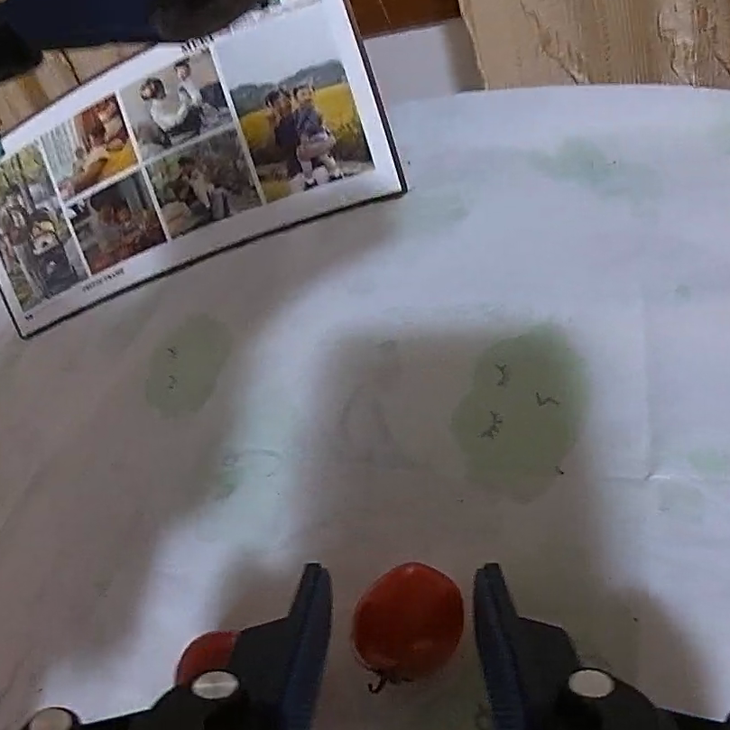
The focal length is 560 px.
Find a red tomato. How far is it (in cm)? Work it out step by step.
Location: (411, 610)
Edges: (387, 573), (430, 674)
Apparent size = √((430 - 387)² + (674 - 573)²) = 110 px
Physical size ≈ 2.5 cm
Depth = focal length × physical size / apparent size = 560 × 2.5 / 110 = 12.7 cm
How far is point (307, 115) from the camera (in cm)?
27.6
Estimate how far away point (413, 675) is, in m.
0.118
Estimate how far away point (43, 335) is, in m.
0.332
